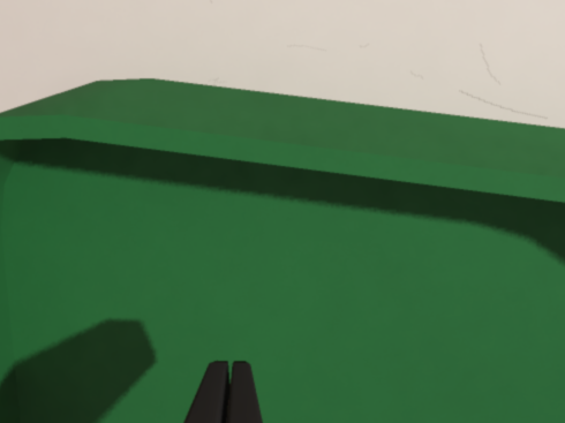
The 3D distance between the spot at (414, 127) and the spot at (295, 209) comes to 3.8 cm.
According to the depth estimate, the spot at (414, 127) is 10.6 cm from the camera.
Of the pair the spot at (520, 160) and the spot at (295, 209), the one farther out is the spot at (295, 209).
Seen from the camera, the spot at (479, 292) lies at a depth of 13.5 cm.
